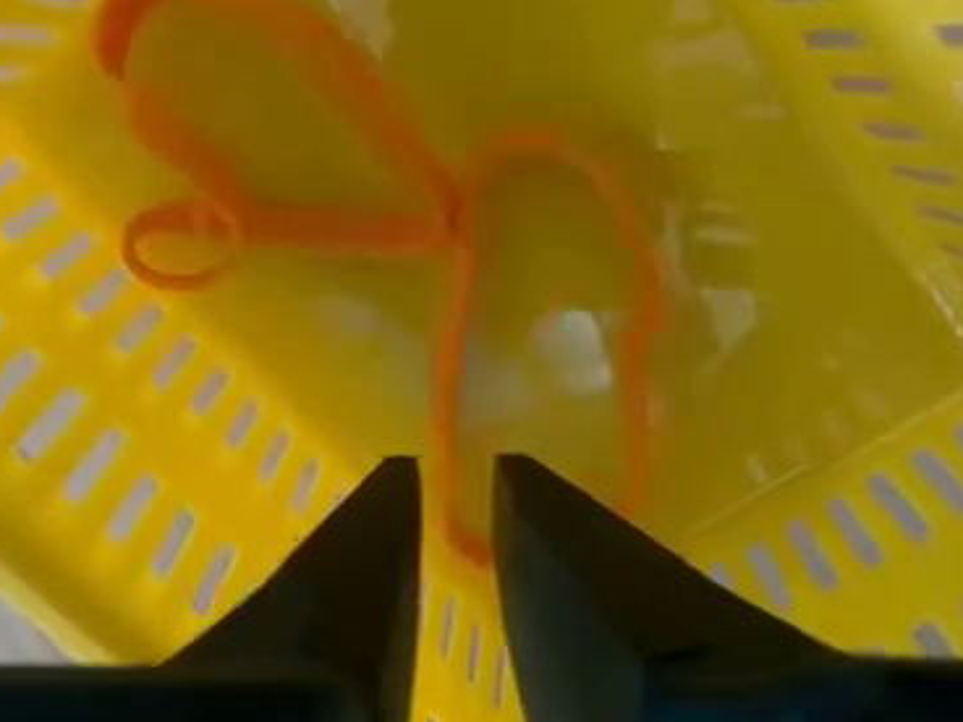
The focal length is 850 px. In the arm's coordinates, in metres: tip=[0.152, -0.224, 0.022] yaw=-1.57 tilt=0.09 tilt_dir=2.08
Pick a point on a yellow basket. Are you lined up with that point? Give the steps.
Yellow basket: at (885, 58)
Going straight down, the gripper lands at: (466, 402)
Gap right in the picture ≈ 0.044 m
Gap up in the picture ≈ 0.053 m
Picture right, in the arm's axes = (cos(yaw), sin(yaw)) = (cos(-1.57), sin(-1.57)) = (0.001, -1.000)
Picture up, in the arm's axes = (-sin(yaw), cos(yaw)) = (1.000, 0.001)
Move = gap right × picture right + gap up × picture up = 0.044 × (0.001, -1.000) + 0.053 × (1.000, 0.001) = (0.053, -0.044) m
Target = tip + move = (0.152, -0.224) + (0.053, -0.044) = (0.205, -0.268) m
Distance to move = √(0.053² + (-0.044)²) = 0.069 m
Lined up (within 0.02 m)? 0.069 ≥ 0.02, so no
